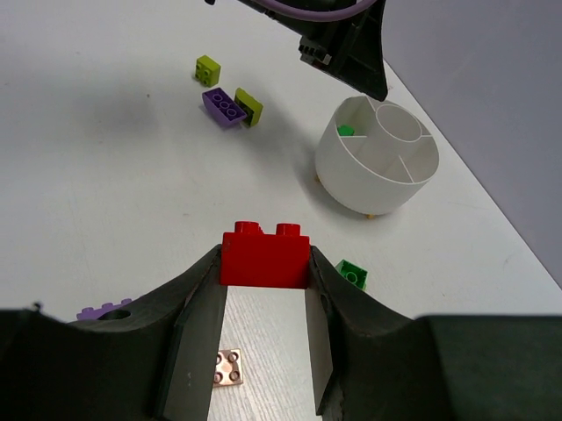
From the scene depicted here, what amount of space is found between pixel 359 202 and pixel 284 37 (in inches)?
15.90

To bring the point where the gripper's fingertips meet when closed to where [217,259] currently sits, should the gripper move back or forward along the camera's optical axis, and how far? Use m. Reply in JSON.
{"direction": "back", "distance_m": 0.022}

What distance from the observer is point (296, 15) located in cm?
31.4

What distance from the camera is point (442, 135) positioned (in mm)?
636

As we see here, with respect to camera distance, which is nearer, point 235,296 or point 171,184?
point 235,296

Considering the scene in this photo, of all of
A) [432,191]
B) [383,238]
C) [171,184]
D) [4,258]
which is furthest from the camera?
[432,191]

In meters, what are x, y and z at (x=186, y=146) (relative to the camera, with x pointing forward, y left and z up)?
(0.455, 0.125, 0.091)

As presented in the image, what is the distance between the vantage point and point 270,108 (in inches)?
21.26

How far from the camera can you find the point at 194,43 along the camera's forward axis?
1.875 ft

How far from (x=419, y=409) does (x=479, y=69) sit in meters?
0.66

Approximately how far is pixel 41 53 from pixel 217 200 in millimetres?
326

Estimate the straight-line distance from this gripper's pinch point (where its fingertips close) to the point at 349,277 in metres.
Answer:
0.25

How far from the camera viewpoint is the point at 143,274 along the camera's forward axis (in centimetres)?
35.5

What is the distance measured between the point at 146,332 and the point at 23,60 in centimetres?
55.6

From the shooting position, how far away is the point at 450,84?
60.4cm

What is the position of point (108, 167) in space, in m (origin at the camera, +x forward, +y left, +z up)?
(0.407, 0.206, 0.058)

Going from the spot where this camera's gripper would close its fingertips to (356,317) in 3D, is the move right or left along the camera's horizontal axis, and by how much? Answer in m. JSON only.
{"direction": "right", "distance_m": 0.022}

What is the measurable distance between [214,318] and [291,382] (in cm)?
26.0

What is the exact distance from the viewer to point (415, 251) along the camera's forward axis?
0.47 m

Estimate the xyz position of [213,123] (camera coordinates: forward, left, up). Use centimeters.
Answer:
(49.1, 9.6, 13.2)

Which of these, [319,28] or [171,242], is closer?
[319,28]

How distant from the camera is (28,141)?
395 mm

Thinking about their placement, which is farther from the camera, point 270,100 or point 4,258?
point 270,100

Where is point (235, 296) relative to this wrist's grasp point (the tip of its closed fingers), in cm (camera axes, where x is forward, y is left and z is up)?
(22.1, 4.3, -7.1)

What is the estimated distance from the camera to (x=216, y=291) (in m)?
0.12

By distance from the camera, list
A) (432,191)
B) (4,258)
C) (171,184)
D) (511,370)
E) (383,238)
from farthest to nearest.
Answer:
(432,191)
(383,238)
(171,184)
(4,258)
(511,370)

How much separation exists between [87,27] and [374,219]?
0.52 m
